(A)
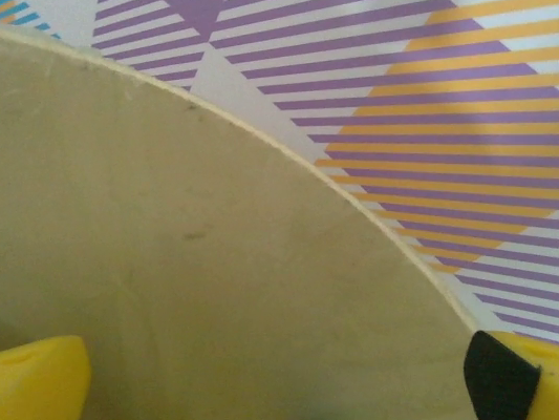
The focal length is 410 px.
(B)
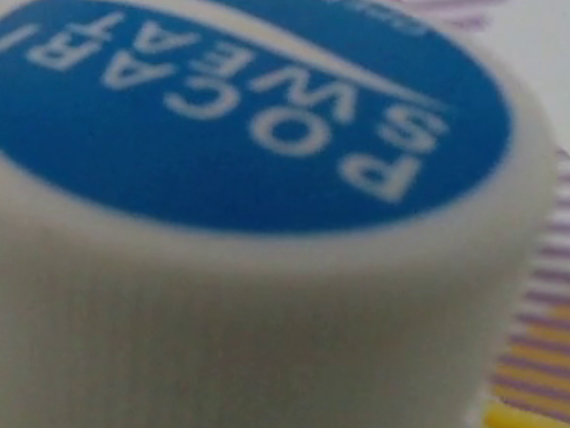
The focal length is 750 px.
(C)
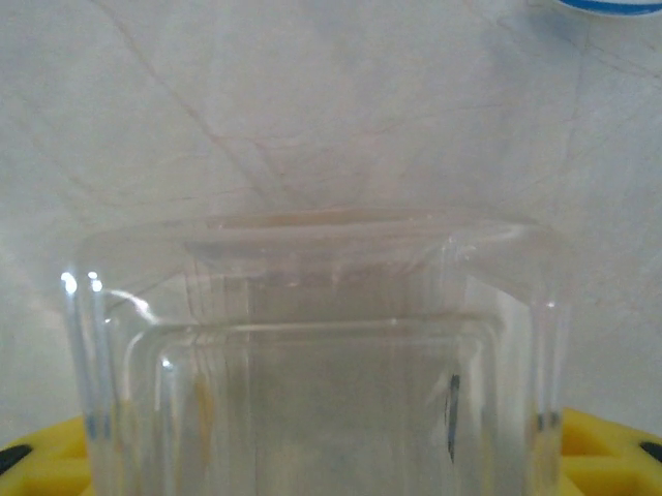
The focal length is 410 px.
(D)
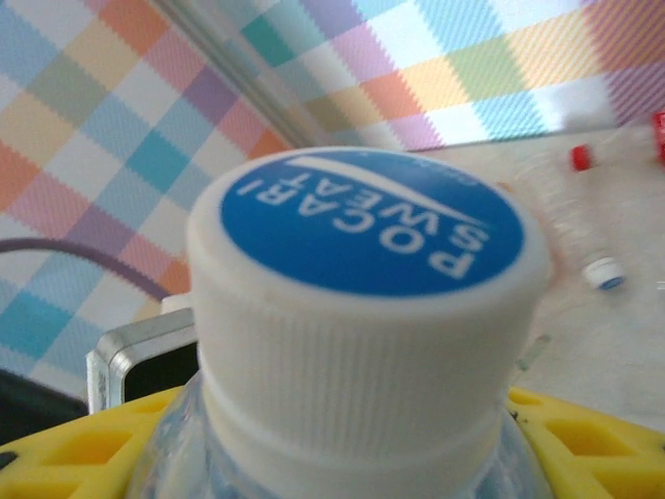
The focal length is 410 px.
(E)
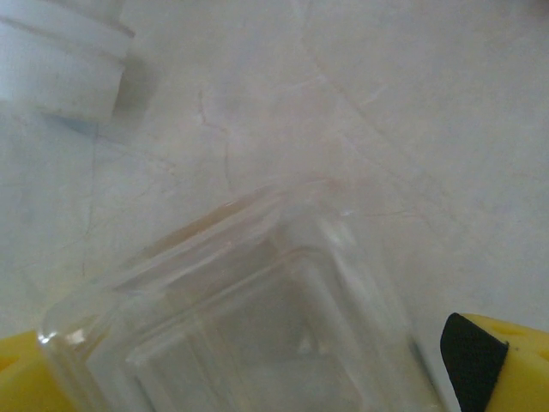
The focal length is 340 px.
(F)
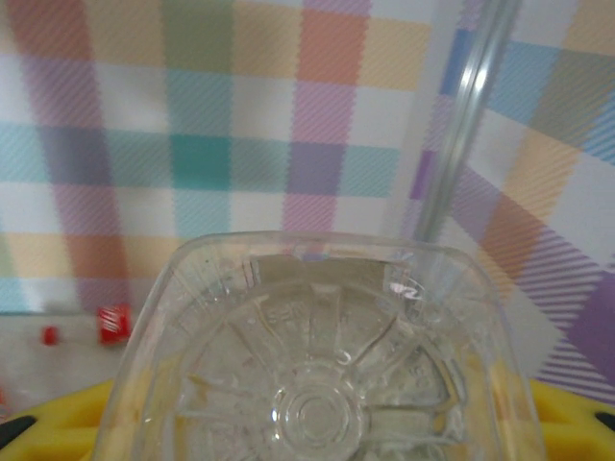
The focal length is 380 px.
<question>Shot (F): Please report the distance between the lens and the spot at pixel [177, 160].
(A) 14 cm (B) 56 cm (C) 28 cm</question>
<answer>B</answer>
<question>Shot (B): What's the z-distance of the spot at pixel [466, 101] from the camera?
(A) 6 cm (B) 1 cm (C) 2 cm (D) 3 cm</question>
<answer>A</answer>
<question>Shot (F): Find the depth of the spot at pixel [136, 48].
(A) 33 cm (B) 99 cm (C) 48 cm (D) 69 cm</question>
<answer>C</answer>
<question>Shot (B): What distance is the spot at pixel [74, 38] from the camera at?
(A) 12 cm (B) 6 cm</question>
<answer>B</answer>
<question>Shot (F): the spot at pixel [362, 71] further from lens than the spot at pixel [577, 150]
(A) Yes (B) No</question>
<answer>A</answer>
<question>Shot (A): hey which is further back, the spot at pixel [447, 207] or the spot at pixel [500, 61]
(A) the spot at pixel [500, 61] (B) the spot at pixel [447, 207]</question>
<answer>B</answer>
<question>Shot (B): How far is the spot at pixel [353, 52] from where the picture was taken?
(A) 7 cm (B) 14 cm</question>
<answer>A</answer>
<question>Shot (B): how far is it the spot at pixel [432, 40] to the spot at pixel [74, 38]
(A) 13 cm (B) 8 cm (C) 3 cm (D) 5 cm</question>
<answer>C</answer>
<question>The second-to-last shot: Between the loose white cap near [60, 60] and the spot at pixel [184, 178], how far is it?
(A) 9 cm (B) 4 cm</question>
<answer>B</answer>
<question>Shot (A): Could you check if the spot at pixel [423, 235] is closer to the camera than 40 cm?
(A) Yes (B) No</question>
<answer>A</answer>
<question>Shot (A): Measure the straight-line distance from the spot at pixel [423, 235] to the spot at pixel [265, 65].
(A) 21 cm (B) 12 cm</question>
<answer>B</answer>
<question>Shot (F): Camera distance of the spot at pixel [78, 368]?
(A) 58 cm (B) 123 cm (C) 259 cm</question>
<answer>A</answer>
